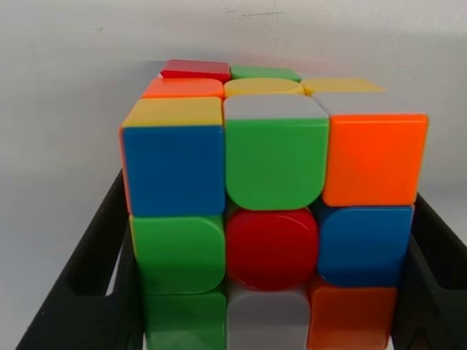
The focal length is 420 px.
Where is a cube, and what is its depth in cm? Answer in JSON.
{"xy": [270, 215], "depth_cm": 8.8}
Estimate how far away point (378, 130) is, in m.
0.081
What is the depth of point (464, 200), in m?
0.153
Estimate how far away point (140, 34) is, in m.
0.132
